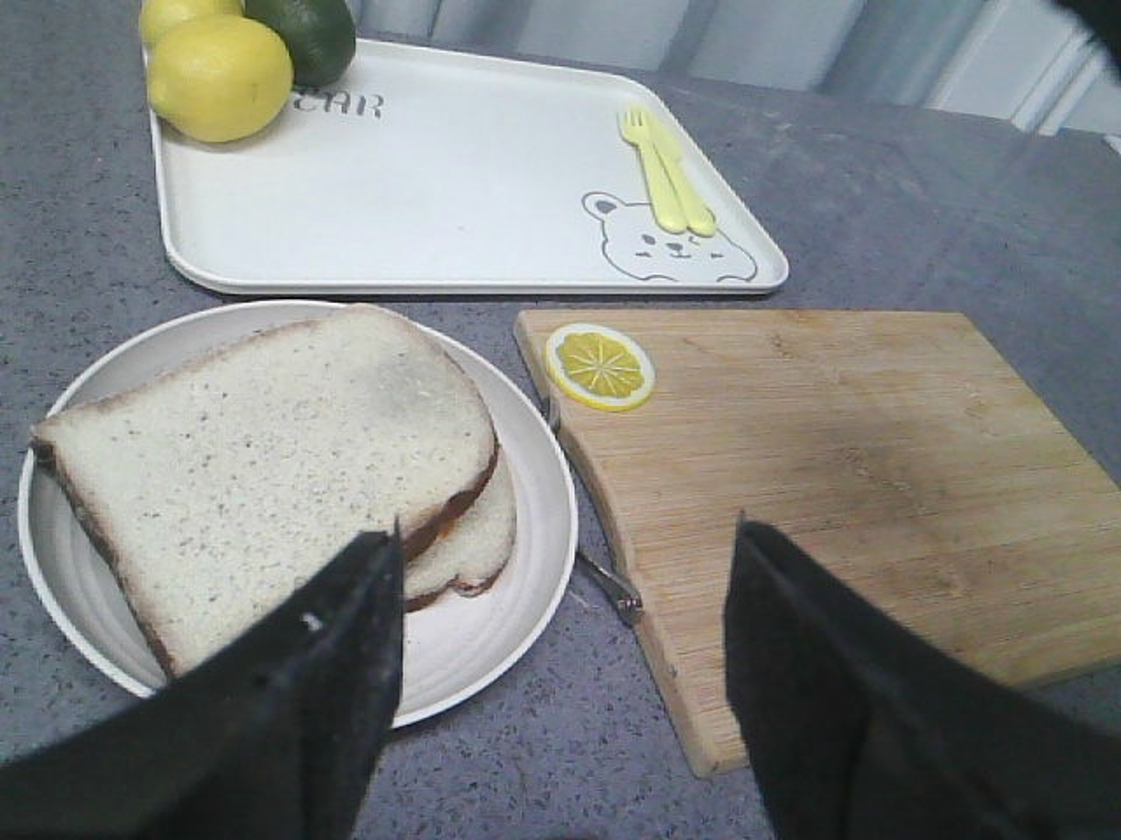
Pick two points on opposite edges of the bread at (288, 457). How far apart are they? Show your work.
Real span ≈ 13.8 cm
Opposite edges: (100, 552), (462, 371)
Span in the image = √((462 − 100)² + (552 − 371)²) = 405 px
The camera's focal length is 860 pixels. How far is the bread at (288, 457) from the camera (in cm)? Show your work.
Depth = focal length × real span / span in the image = 860 × 13.8 / 405 = 29.3 cm
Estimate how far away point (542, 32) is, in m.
0.770
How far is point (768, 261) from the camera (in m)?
0.577
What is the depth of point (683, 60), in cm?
81.5
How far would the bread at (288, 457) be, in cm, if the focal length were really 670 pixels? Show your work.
Depth = focal length × real span / span in the image = 670 × 13.8 / 405 = 22.8 cm
